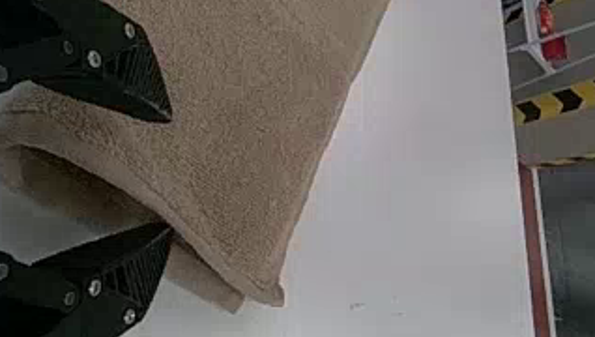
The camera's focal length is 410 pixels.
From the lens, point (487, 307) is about 0.419 metres away.
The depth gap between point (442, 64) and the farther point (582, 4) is 1.623 metres.
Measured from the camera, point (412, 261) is 0.354 metres away.
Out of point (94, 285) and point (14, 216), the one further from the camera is point (14, 216).
